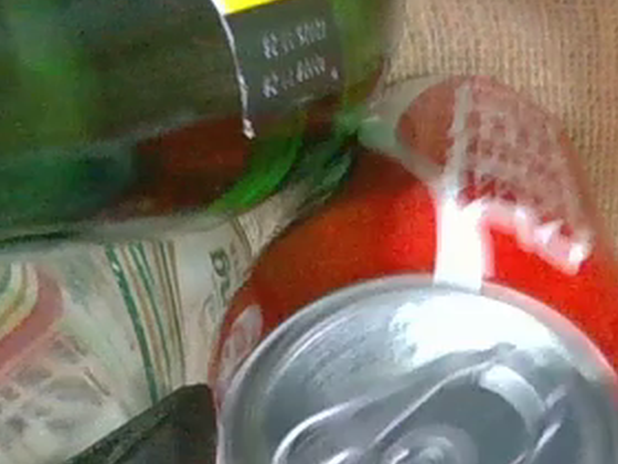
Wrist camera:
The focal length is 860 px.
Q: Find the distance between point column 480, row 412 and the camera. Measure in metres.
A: 0.106
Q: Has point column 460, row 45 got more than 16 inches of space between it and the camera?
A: Nope
